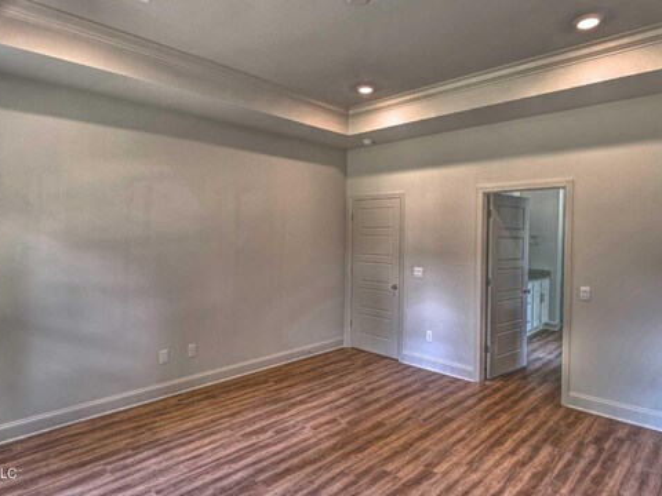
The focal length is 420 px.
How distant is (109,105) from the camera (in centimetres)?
379

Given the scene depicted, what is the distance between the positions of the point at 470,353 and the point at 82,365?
376cm

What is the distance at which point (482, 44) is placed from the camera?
314cm

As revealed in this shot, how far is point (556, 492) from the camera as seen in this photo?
102 inches

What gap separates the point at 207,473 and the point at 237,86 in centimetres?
320

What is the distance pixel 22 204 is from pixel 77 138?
68 centimetres

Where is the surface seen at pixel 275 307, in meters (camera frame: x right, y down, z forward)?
(-0.66, 0.72, 5.11)

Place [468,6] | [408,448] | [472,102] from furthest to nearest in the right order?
[472,102] > [408,448] > [468,6]

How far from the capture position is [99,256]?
12.4ft

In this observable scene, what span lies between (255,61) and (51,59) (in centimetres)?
144

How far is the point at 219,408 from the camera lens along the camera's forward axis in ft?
12.9

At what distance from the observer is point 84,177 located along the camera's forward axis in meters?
3.66

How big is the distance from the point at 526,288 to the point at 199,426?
388 centimetres

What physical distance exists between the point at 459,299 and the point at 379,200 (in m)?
1.64

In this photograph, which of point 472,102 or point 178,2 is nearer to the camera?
point 178,2

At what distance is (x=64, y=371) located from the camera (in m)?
3.60

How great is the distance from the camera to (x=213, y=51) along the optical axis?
343 centimetres

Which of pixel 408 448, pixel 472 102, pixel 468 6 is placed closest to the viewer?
pixel 468 6

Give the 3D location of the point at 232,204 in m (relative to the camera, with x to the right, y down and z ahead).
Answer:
(-1.06, -0.47, 4.66)

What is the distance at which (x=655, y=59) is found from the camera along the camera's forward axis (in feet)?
9.47

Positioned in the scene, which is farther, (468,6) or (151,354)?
(151,354)

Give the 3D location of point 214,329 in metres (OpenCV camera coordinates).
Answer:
(-1.23, 0.87, 4.57)

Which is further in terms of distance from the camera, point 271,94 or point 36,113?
point 271,94
